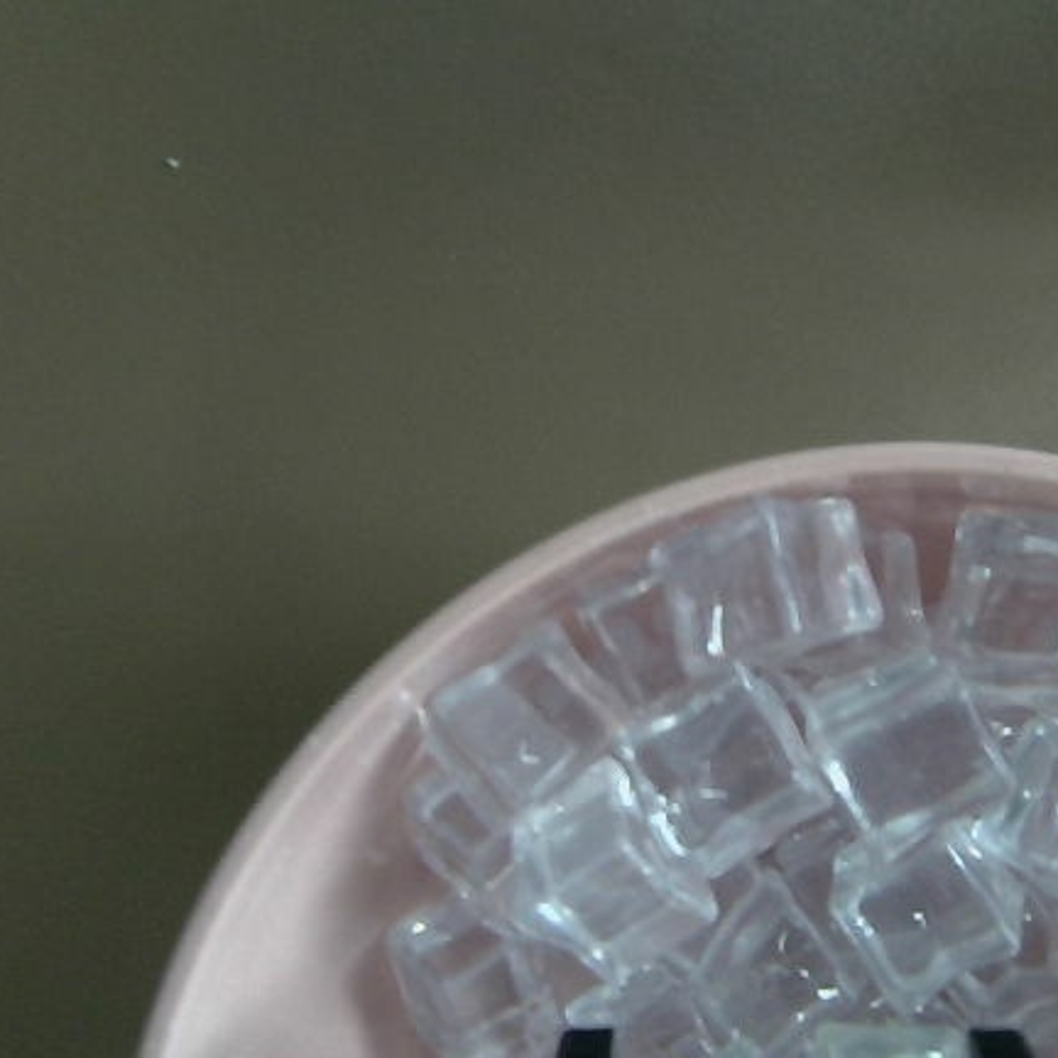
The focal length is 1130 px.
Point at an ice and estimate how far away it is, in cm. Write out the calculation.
Pixel: (726, 770)
Edge pixels: (684, 700), (769, 844)
Span in the image = √((769 − 684)² + (844 − 700)²) = 167 px
True span ≈ 2.8 cm
Distance = focal length × true span ÷ span in the image = 1130 × 2.8 ÷ 167 = 18.9 cm
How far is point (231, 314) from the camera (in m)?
0.232
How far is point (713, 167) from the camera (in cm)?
24.2
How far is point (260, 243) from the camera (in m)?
0.233
